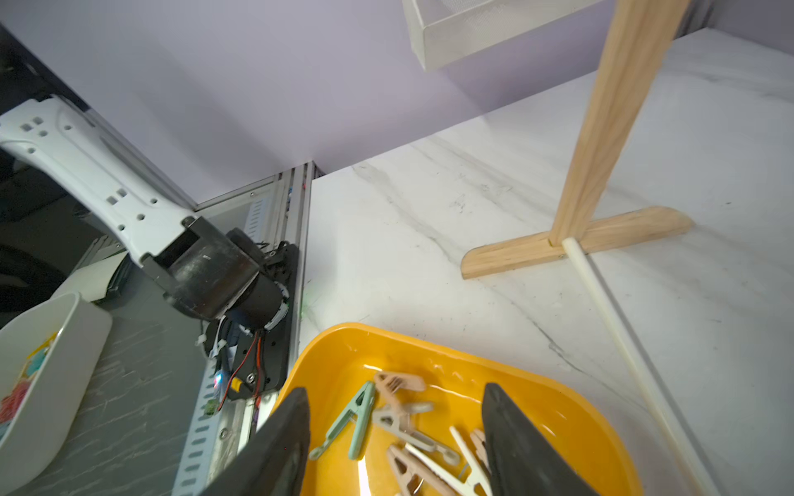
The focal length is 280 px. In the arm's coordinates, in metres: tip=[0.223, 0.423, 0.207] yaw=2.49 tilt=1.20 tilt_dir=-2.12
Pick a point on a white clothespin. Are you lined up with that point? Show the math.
White clothespin: at (478, 479)
Going straight down, the gripper lands at: (450, 462)
Offset right in the picture ≈ 0.021 m
Offset up in the picture ≈ -0.011 m
Picture right, in the arm's axes = (cos(yaw), sin(yaw)) = (cos(2.49), sin(2.49)) = (-0.795, 0.606)
Picture up, in the arm's axes = (-sin(yaw), cos(yaw)) = (-0.606, -0.795)
Move = offset right · picture right + offset up · picture up = 0.021 · (-0.795, 0.606) + (-0.011) · (-0.606, -0.795) = (-0.010, 0.021) m
Goal = tip + move = (0.223, 0.423) + (-0.010, 0.021) = (0.213, 0.444) m
Length of the move = √((-0.010)² + 0.021²) = 0.023 m
Lined up (within 0.02 m)? 0.023 ≥ 0.02, so no
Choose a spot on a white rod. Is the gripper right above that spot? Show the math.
White rod: at (663, 412)
Going straight down, the gripper lands at: (450, 462)
Offset right in the picture ≈ 0.157 m
Offset up in the picture ≈ 0.023 m
Picture right, in the arm's axes = (cos(yaw), sin(yaw)) = (cos(2.49), sin(2.49)) = (-0.795, 0.606)
Picture up, in the arm's axes = (-sin(yaw), cos(yaw)) = (-0.606, -0.795)
Move = offset right · picture right + offset up · picture up = 0.157 · (-0.795, 0.606) + 0.023 · (-0.606, -0.795) = (-0.139, 0.077) m
Goal = tip + move = (0.223, 0.423) + (-0.139, 0.077) = (0.084, 0.500) m
Length of the move = √((-0.139)² + 0.077²) = 0.159 m
Lined up (within 0.02 m)? 0.159 ≥ 0.02, so no
